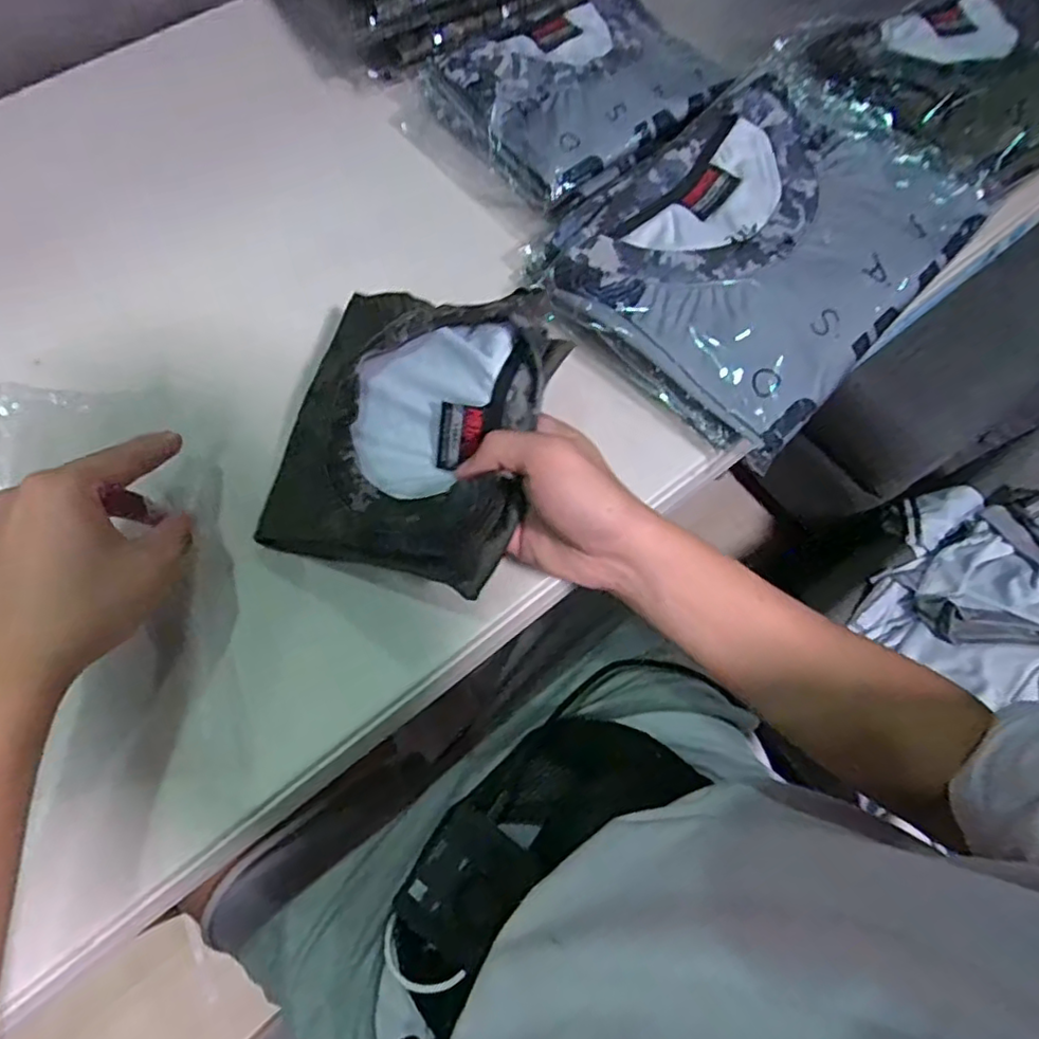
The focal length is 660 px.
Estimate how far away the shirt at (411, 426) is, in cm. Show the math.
Opposite edges: (535, 289), (454, 590)
Real span ≈ 18.0 cm
Span in the image = √((535 - 454)² + (590 - 289)²) = 312 px
Depth = focal length · real span / span in the image = 660 · 18.0 / 312 = 38.1 cm
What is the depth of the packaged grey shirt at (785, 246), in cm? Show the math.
Opposite edges: (890, 142), (657, 398)
Real span ≈ 24.2 cm
Span in the image = √((890 - 657)² + (398 - 142)²) = 346 px
Depth = focal length · real span / span in the image = 660 · 24.2 / 346 = 46.2 cm
